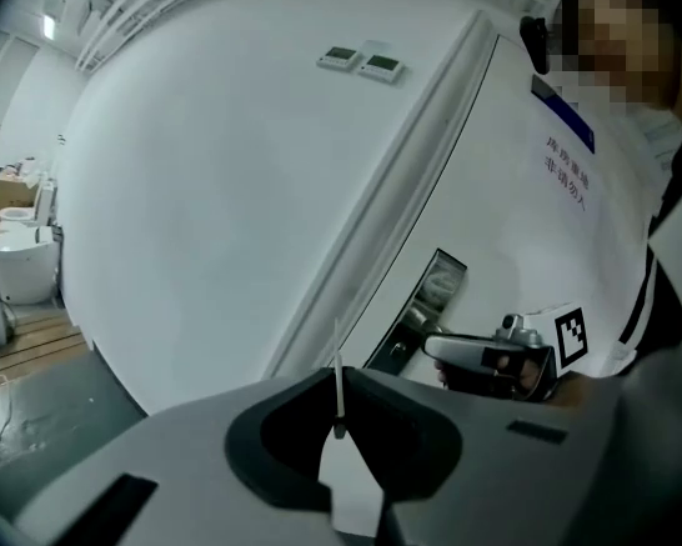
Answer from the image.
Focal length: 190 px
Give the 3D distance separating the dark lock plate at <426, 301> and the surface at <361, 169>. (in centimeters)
Roughly 27.5 cm.
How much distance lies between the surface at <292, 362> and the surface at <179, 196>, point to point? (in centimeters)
Looks like 51.3 cm.
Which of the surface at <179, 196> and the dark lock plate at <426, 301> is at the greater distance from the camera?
Looks like the surface at <179, 196>.
